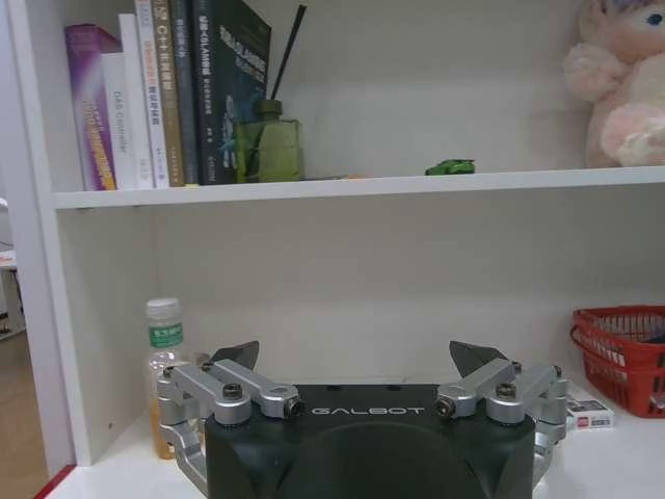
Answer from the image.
Question: Give me the depth of the spot at pixel (439,301). Give it in cm.
Answer: The spot at pixel (439,301) sits 72.2 centimetres from the camera.

Question: What is the depth value of the spot at pixel (404,109), in cm?
Answer: The distance between the lens and the spot at pixel (404,109) is 67.6 centimetres.

Question: What's the as-the-crow-flies distance from the spot at pixel (404,109) to the spot at pixel (439,301), in cm?
Answer: From the spot at pixel (404,109) to the spot at pixel (439,301) it is 33.3 centimetres.

Question: distance from camera to the spot at pixel (227,140), in cm?
Answer: In camera coordinates, the spot at pixel (227,140) has a depth of 53.5 centimetres.

Question: how far away is the spot at pixel (458,123) from the camera in this shot
Give it in cm.
Answer: Looking through the camera, the spot at pixel (458,123) is about 67.7 centimetres away.

